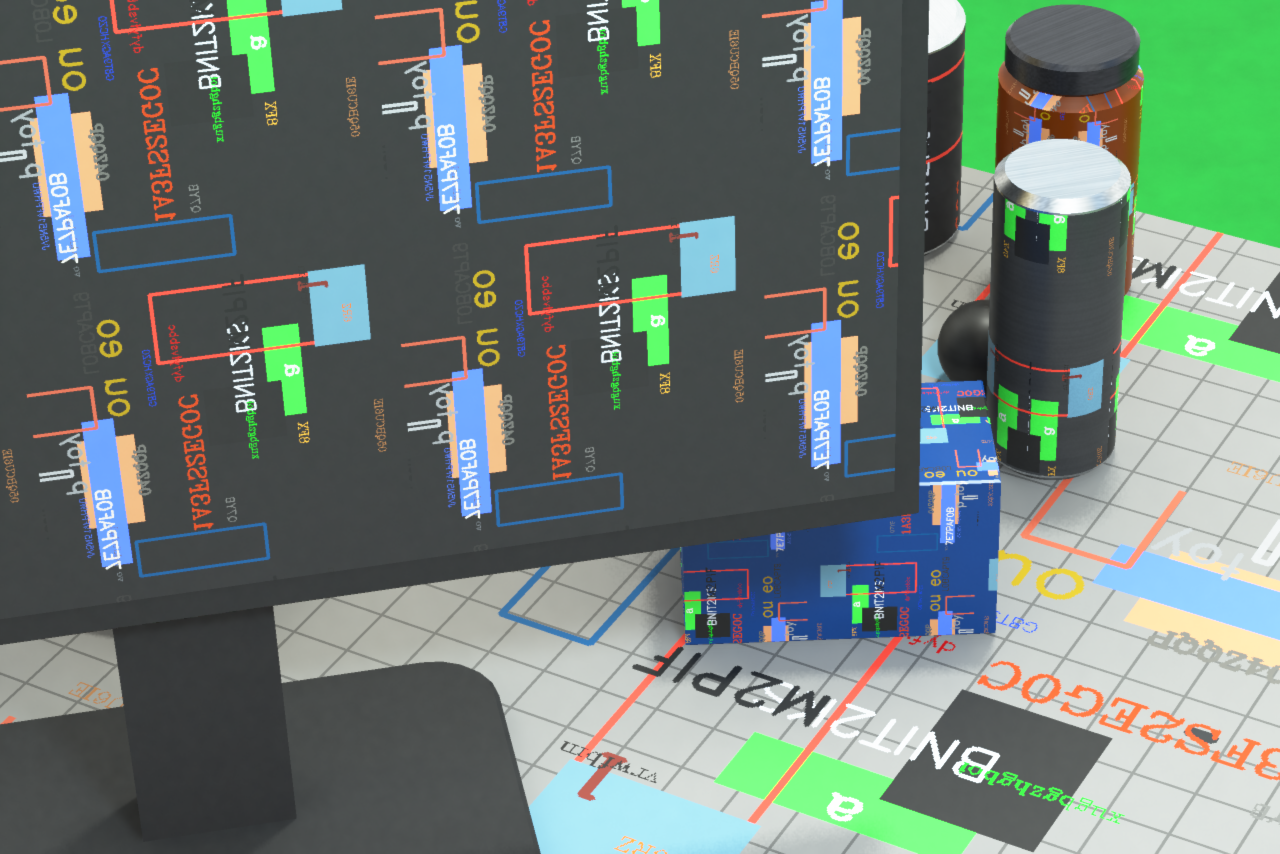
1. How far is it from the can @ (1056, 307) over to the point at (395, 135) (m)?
Around 0.37 m
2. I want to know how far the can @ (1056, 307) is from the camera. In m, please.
Around 1.40 m
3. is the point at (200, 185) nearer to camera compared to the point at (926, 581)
Yes
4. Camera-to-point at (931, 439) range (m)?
Around 1.36 m
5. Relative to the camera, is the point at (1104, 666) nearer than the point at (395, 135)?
No
